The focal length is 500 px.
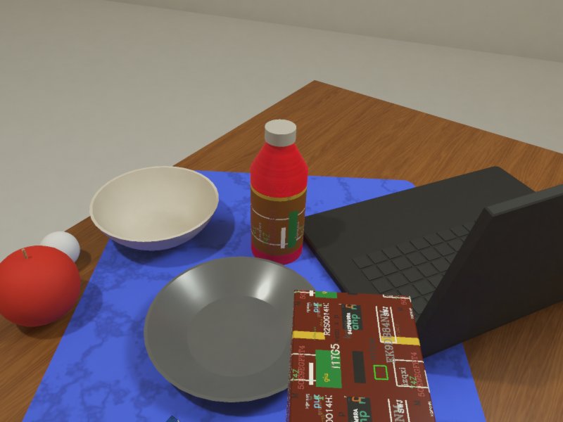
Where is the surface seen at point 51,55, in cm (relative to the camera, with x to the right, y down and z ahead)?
(-119.9, -80.7, 258.5)

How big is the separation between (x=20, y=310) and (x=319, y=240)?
303 mm

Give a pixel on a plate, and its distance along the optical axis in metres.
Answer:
[225, 328], 0.469 metres

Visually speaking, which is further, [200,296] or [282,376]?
[200,296]

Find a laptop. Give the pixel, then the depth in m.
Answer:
(428,238), 0.568 m

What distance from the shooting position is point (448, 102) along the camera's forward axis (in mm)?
2285

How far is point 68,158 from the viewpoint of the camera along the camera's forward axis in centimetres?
181.2

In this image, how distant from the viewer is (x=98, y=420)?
1.305 ft

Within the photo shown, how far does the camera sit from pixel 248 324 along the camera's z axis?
473 millimetres

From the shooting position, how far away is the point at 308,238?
1.849 ft

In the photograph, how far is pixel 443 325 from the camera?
405mm

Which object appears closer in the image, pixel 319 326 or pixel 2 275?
pixel 319 326

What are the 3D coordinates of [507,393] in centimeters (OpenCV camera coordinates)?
(19.5, 15.7, 42.8)

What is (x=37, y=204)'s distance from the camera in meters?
1.59

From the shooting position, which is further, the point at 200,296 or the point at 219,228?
the point at 219,228

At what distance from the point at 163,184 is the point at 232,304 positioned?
0.662 feet

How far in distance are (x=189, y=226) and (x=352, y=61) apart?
7.457 ft

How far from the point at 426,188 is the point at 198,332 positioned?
35.4 cm

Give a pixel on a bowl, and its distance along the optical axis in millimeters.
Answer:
(154, 207), 611 millimeters

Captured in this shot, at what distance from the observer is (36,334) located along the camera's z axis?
0.46 metres

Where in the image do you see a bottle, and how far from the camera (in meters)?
[278,195], 0.486 meters
